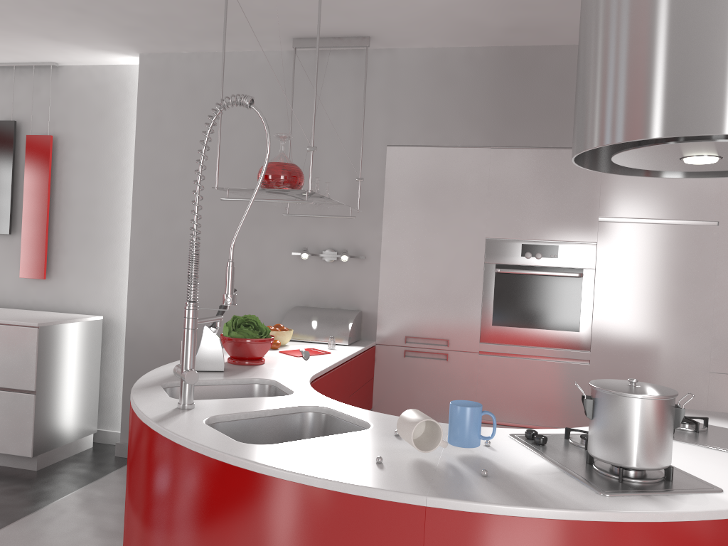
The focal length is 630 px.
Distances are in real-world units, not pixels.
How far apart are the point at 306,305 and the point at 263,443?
6.43 ft

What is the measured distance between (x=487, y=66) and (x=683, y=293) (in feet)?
5.37

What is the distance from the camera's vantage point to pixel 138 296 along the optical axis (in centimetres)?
405

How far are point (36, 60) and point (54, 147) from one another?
59 cm

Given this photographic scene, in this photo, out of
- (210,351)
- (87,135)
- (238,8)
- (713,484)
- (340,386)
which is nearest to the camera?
(713,484)

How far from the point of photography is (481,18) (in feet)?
10.4

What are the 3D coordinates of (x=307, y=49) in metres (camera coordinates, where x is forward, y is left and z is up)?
(3.79, 0.34, 1.35)

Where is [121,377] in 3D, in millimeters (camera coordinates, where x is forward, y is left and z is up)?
(4318, 1658, -713)

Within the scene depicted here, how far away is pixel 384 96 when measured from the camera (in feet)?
12.1

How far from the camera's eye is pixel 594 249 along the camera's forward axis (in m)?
3.45

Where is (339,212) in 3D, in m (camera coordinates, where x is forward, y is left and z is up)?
(3.76, 0.15, 0.36)

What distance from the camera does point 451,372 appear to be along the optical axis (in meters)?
3.62

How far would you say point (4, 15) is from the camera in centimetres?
350

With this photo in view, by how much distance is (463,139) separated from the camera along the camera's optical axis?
360 centimetres

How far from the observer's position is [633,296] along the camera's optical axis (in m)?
3.40

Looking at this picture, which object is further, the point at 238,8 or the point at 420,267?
the point at 420,267

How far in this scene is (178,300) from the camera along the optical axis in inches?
157

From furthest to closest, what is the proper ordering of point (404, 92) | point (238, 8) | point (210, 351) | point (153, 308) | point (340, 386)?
point (153, 308)
point (404, 92)
point (238, 8)
point (340, 386)
point (210, 351)

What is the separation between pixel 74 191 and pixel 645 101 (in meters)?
3.98

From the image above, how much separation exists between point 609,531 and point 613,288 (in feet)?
7.92

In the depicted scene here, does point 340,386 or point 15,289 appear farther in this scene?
point 15,289

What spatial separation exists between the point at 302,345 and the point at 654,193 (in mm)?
2051

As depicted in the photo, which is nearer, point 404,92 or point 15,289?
point 404,92
